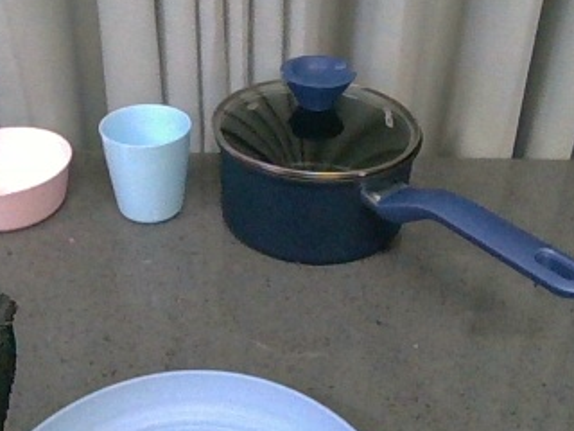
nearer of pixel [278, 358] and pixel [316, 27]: pixel [278, 358]
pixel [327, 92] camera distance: 0.553 metres
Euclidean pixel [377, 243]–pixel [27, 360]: 0.276 metres
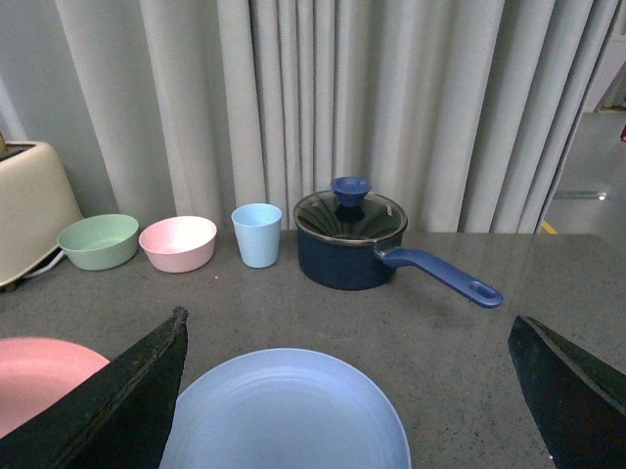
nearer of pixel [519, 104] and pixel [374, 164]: pixel [519, 104]
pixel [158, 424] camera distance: 0.084 metres
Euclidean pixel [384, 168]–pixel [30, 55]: 0.575 metres
